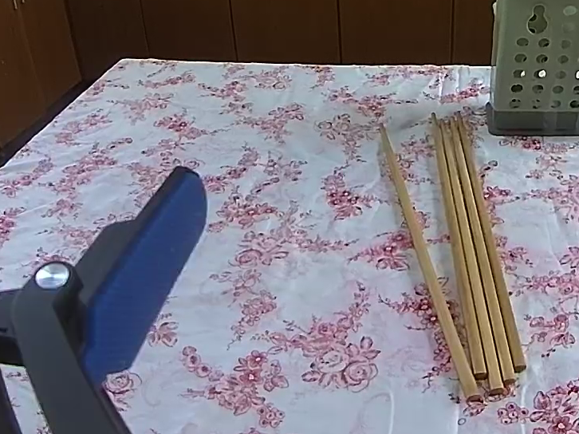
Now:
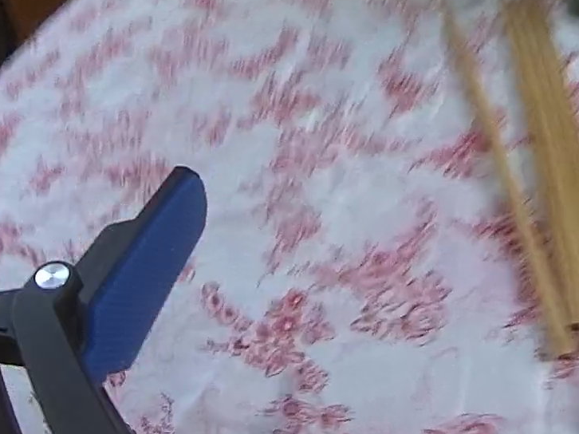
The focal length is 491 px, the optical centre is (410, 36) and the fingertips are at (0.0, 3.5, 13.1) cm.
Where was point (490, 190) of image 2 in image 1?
[413, 277]
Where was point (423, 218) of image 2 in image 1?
[358, 299]
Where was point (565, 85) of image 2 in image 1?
[482, 192]
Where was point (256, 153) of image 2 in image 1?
[224, 250]
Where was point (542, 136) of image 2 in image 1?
[459, 233]
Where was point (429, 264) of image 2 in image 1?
[363, 332]
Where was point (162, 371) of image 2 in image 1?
[150, 412]
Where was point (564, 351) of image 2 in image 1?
[473, 395]
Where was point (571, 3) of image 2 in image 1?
[493, 121]
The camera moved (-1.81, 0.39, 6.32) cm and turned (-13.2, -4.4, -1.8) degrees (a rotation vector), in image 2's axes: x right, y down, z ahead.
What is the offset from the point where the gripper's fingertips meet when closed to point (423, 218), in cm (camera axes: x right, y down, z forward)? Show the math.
In image 1: (358, 299)
Lens distortion: too large to triangulate
Depth ~ 20.9 cm
Right of the camera ~ 0.6 cm
Down from the camera ~ 8.2 cm
From the fingertips = (right, down, depth) - fingertips = (0.6, 8.2, 20.9) - (0.0, 3.5, 13.1) = (0.6, 4.7, 7.8) cm
Between the fingers? no
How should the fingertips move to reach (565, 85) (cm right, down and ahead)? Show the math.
In image 1: (482, 192)
Lens distortion: too large to triangulate
Depth ~ 28.1 cm
Right of the camera ~ 9.2 cm
Down from the camera ~ 2.9 cm
From the fingertips = (right, down, depth) - fingertips = (9.2, 2.9, 28.1) - (0.0, 3.5, 13.1) = (9.2, -0.6, 15.0) cm
Between the fingers? no
